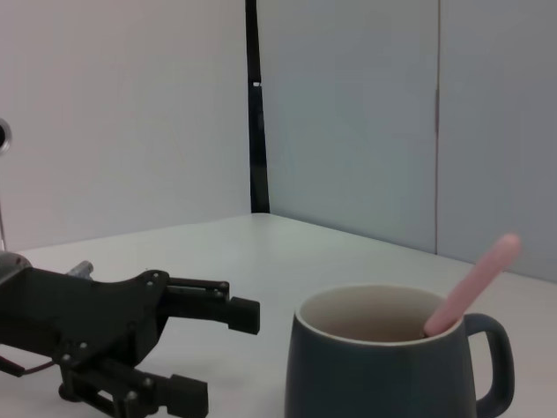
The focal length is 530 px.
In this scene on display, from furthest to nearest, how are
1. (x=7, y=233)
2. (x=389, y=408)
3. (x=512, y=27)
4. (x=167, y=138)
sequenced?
(x=167, y=138) > (x=7, y=233) > (x=512, y=27) > (x=389, y=408)

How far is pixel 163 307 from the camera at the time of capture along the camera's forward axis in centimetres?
34.1

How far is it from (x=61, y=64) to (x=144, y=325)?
587 mm

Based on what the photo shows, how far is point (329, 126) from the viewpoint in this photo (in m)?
0.802

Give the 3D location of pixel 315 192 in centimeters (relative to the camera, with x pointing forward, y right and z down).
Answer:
(85.2, 6.0, -2.6)

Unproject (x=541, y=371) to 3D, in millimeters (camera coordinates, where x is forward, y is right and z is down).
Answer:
(360, 177, 109)

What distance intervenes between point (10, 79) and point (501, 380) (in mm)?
707

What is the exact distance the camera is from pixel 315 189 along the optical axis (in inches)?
33.50

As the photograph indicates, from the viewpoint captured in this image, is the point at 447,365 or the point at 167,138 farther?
the point at 167,138

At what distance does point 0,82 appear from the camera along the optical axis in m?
0.724

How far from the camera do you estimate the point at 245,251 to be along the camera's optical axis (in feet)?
2.292

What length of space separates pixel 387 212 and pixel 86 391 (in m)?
0.519

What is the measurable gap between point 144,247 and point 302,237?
0.732ft

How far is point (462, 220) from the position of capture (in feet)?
2.057

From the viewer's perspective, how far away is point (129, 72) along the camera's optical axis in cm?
82.1

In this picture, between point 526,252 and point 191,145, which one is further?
point 191,145

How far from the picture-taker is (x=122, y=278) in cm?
60.7

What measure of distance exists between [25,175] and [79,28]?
0.731ft

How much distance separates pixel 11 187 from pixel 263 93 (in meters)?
0.429

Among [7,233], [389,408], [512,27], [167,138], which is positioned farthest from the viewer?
[167,138]

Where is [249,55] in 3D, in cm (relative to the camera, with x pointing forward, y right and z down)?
(94.0, -5.0, -26.8)

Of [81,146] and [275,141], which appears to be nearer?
[81,146]

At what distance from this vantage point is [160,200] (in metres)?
0.880
